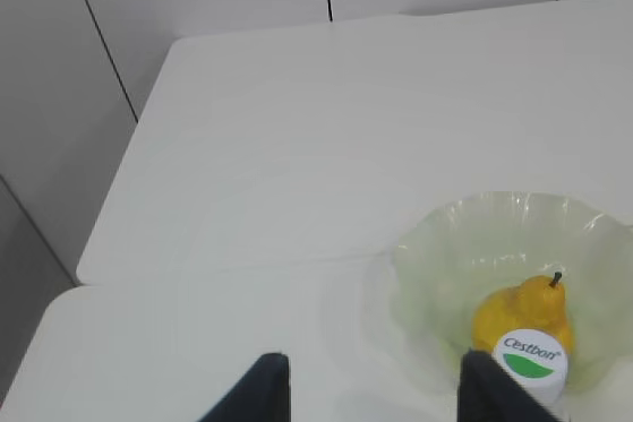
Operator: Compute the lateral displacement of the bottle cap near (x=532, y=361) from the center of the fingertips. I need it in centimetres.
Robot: right 7.2
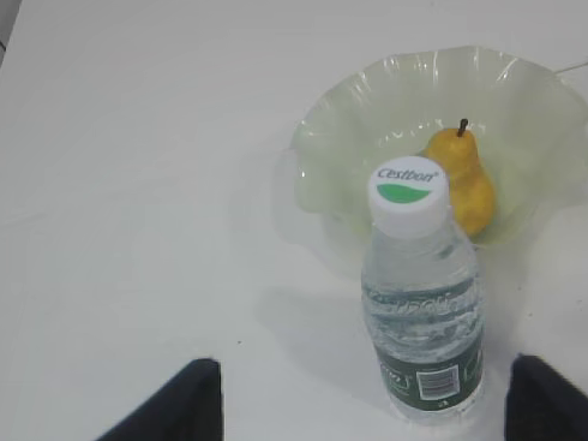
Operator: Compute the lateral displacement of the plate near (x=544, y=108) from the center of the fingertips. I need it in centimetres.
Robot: right 14.1
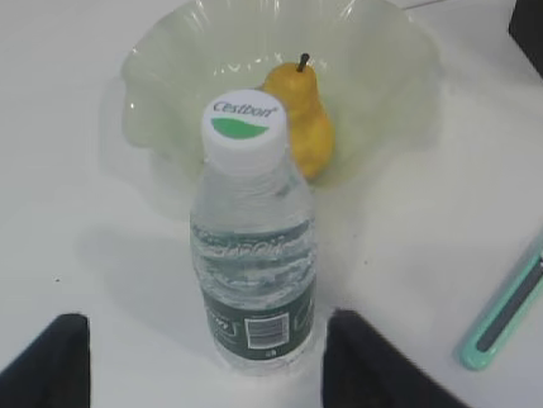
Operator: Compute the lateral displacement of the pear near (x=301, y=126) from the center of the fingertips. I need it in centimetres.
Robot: right 6.3
